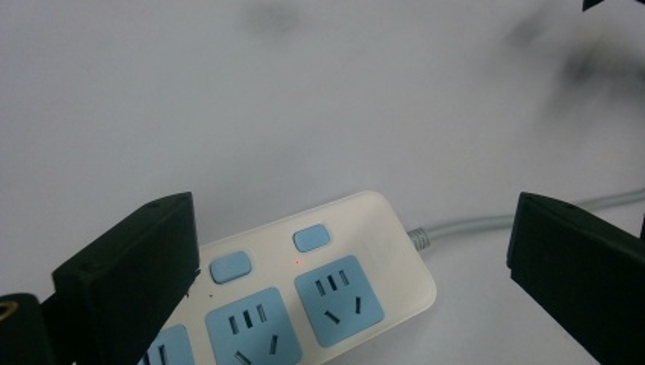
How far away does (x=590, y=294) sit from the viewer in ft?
0.216

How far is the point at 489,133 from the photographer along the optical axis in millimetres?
270

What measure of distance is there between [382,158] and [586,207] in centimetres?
15.9

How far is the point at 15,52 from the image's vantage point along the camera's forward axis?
241 mm

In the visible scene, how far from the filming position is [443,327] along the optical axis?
18.8 cm

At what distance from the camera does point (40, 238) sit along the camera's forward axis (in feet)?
0.594

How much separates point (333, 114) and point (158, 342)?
184 mm

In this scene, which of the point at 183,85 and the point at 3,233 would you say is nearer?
the point at 3,233

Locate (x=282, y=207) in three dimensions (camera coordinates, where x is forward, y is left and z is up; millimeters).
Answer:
(211, 26, -16)

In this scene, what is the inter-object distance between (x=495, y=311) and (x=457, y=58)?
227 mm

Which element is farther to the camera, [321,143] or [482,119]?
[482,119]

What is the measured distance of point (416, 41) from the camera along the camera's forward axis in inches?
12.41

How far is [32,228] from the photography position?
18.3cm

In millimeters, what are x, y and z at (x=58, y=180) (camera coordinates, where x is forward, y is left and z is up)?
(199, 160, 2)

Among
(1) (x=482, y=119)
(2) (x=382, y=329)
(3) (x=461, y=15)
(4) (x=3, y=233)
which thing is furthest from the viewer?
(3) (x=461, y=15)

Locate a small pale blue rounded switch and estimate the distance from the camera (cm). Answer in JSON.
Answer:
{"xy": [311, 234], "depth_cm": 17.5}

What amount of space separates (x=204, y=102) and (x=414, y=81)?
0.175 meters

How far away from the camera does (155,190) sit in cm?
20.4
